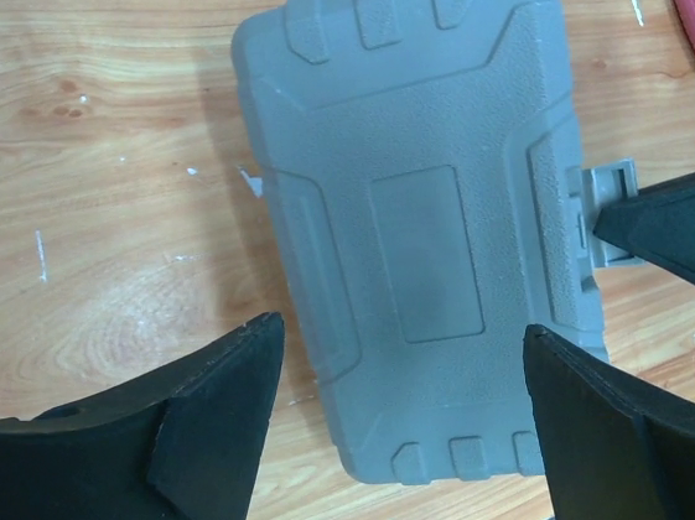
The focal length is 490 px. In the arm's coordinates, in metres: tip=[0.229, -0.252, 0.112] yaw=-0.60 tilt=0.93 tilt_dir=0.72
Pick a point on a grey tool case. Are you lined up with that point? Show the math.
Grey tool case: at (405, 97)
Spot straight below the gripper: (375, 323)
Offset right in the image ≈ 0.002 m
Offset up in the image ≈ 0.075 m
Image right, in the arm's axes = (cos(yaw), sin(yaw)) = (cos(-0.60), sin(-0.60)) = (0.825, -0.565)
Image up, in the arm's axes = (-sin(yaw), cos(yaw)) = (0.565, 0.825)
Move = offset right × image right + offset up × image up = 0.002 × (0.825, -0.565) + 0.075 × (0.565, 0.825) = (0.044, 0.061) m
Goal = tip + move = (0.229, -0.252) + (0.044, 0.061) = (0.273, -0.191) m
Distance to move = √(0.044² + 0.061²) = 0.075 m
Lined up (within 0.02 m)? 0.075 ≥ 0.02, so no
